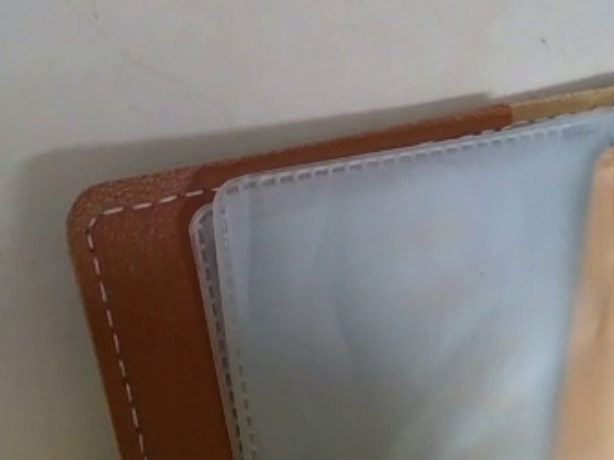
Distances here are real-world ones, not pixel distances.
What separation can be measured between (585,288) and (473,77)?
0.103 ft

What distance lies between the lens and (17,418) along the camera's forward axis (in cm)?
8.6

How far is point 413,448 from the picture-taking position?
0.093 meters

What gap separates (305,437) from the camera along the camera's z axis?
88 millimetres

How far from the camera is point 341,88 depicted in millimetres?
92

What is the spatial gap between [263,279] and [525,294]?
0.035 m

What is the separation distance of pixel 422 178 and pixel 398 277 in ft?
0.041

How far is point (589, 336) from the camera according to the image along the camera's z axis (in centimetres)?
9.7

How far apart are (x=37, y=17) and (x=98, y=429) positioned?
0.050 metres

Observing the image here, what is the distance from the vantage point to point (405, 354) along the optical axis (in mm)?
91

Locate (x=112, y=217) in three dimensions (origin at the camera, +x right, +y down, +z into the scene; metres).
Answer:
(-0.021, -0.001, 0.078)

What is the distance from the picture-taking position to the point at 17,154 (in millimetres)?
82

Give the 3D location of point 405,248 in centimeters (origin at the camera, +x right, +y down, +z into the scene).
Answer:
(1.2, 0.2, 8.9)

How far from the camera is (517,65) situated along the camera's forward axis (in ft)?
0.320

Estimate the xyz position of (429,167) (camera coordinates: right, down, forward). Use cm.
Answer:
(1.5, -0.8, 8.9)

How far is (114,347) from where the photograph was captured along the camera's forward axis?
0.261 ft

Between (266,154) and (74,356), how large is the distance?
0.112 feet
